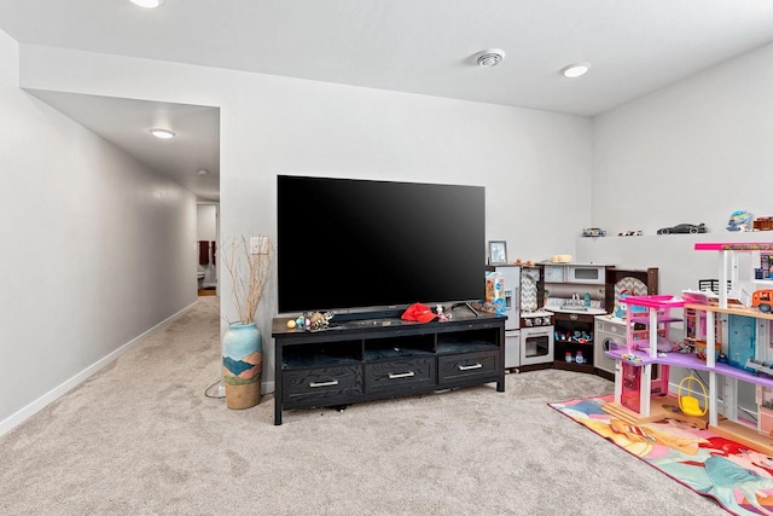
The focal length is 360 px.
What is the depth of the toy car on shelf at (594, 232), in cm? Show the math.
Edge pixels: (581, 232), (606, 232)
True size ≈ 25.1 cm
Size in pixels = 606 - 581 = 25 px
Distance = focal length * true size / size in pixels = 360 * 25.1 / 25 = 361.4 cm
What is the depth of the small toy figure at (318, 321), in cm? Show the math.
Edge pixels: (307, 317), (333, 317)
True size ≈ 18.1 cm
Size in pixels = 333 - 307 = 26 px
Distance = focal length * true size / size in pixels = 360 * 18.1 / 26 = 250.6 cm
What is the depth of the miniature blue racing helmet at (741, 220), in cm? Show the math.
Edge pixels: (728, 220), (753, 220)
True size ≈ 17.3 cm
Size in pixels = 753 - 728 = 25 px
Distance = focal length * true size / size in pixels = 360 * 17.3 / 25 = 249.1 cm
